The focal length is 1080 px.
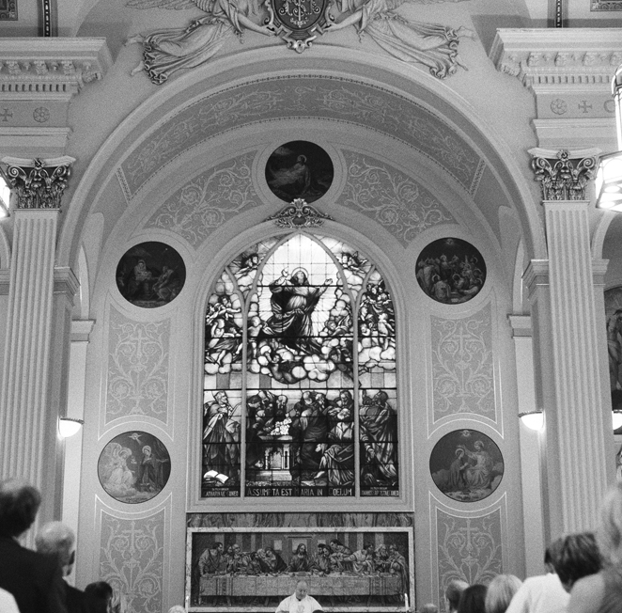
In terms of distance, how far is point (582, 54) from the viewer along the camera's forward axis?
1272 cm

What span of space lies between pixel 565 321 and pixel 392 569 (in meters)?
4.62

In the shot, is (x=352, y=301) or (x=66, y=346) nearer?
(x=66, y=346)

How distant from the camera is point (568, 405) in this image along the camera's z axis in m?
11.7

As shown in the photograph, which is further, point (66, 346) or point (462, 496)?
point (462, 496)

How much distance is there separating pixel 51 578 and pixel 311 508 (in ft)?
37.4

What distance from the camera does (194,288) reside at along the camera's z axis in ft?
52.9

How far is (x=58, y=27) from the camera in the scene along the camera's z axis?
42.9 feet

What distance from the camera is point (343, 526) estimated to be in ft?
48.8

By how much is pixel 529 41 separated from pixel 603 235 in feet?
7.94

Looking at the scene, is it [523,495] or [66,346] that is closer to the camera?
[66,346]

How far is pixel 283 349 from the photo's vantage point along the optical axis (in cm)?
1611

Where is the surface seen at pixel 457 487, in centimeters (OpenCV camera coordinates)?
(205, 254, 1511)

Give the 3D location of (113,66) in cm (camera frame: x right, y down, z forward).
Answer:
(-241, -293, 1330)

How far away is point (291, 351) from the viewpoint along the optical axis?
16094 millimetres

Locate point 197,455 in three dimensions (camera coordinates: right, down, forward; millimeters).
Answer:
(-1619, 2129, 15380)

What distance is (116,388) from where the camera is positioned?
1562 centimetres

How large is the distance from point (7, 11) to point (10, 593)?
10780 mm

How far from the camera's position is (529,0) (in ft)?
42.9

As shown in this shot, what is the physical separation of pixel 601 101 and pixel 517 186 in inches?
55.5

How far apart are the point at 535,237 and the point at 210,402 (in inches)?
224
